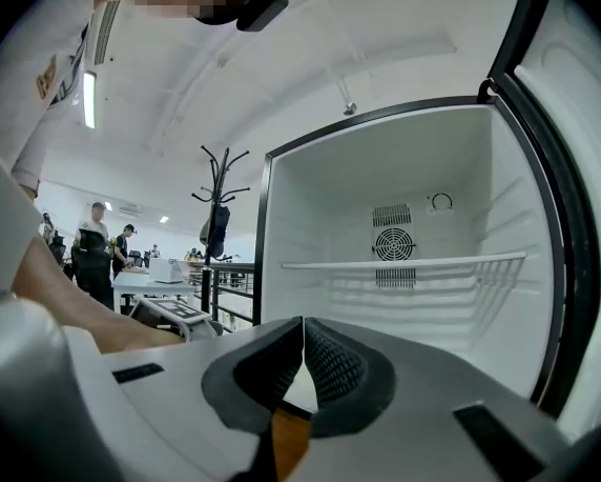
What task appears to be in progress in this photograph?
Reaching a gripper toward an open refrigerator
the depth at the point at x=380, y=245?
381 millimetres
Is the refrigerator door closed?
No, the refrigerator door is open.
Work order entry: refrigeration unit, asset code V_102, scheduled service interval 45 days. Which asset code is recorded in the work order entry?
V_102
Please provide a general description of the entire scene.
A gripper with dark, textured jaws is positioned in front of an open refrigerator that has a white interior and a wire shelf. To the left, a dark coat stand is visible beside a railing, and several people are present near tables in the background. The room is bright, with a white ceiling and ceiling lights.
